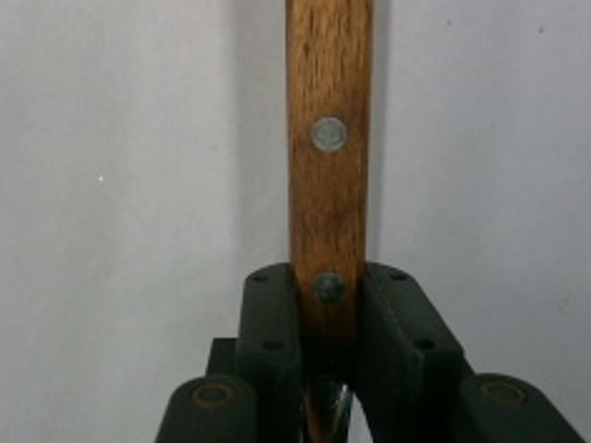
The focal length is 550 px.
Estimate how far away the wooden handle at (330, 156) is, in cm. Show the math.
Real span ≈ 1.1 cm
Endpoints: (291, 156), (366, 156)
Span in the image = 366 - 291 = 75 px
Distance from the camera = focal length * real span / span in the image = 550 * 1.1 / 75 = 8.1 cm
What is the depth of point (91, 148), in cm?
11.7
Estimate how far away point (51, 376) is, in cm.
12.0
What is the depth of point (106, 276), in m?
0.118
